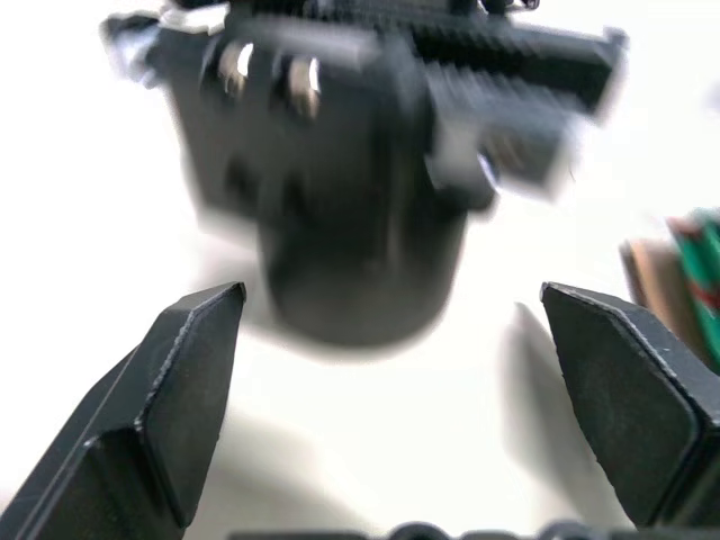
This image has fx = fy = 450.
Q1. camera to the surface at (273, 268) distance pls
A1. About 8.5 cm

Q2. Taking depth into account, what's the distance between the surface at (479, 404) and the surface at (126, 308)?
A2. About 8.4 cm

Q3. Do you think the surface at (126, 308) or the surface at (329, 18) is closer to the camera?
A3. The surface at (329, 18)

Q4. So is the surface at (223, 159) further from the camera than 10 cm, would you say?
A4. No

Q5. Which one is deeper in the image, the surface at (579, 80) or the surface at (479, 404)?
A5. The surface at (479, 404)

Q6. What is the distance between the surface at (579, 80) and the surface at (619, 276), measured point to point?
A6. About 6.8 cm

